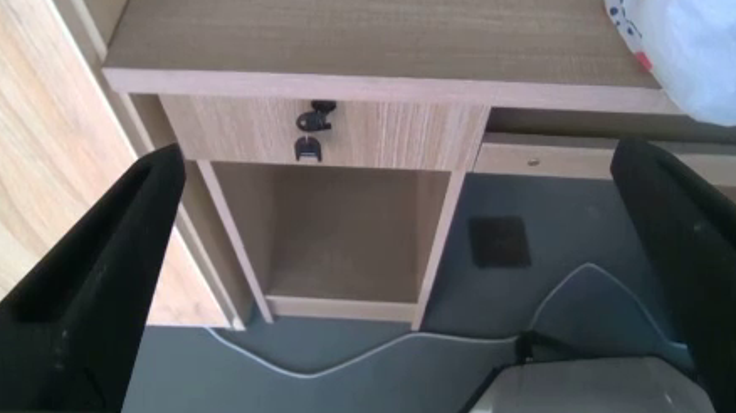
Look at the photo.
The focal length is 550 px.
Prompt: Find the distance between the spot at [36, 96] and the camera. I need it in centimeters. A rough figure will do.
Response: approximately 44 cm

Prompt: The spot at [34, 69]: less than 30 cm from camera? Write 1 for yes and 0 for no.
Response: 0

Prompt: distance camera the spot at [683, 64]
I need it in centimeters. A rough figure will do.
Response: approximately 36 cm

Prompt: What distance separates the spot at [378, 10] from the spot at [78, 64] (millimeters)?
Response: approximately 240 mm

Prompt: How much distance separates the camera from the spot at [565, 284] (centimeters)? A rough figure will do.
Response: approximately 106 cm

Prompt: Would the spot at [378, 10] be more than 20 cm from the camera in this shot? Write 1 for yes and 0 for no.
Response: 1

